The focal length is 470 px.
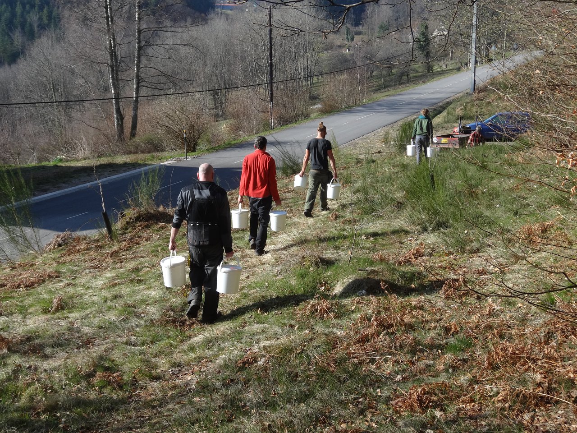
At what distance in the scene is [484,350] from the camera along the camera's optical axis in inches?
162

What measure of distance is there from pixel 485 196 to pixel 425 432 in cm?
588

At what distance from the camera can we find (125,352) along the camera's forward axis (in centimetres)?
483

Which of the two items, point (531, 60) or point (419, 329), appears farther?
point (531, 60)

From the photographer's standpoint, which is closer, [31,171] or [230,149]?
[31,171]

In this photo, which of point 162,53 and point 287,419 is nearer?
point 287,419

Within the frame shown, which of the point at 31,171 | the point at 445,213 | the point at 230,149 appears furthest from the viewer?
the point at 230,149

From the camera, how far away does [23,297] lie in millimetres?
6566

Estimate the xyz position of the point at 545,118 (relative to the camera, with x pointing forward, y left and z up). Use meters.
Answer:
(6.37, -3.47, 1.33)

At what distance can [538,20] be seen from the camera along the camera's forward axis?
6410 mm

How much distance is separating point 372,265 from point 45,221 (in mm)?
9299

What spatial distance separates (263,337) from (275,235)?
11.9 feet

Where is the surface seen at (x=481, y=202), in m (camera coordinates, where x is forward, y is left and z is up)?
(8.02, -3.28, 0.24)

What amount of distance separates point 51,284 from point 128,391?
366 cm

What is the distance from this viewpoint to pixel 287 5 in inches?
146

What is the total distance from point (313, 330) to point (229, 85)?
59.9 m

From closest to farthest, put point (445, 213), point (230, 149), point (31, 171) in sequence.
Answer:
point (445, 213) < point (31, 171) < point (230, 149)

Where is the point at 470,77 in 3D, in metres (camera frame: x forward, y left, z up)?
(42.12, -16.26, 12.39)

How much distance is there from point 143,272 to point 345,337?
154 inches

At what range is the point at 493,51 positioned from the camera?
725 cm

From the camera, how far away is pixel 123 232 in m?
9.54

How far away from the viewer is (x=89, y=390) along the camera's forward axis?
4129 mm

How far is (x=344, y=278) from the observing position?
6059mm
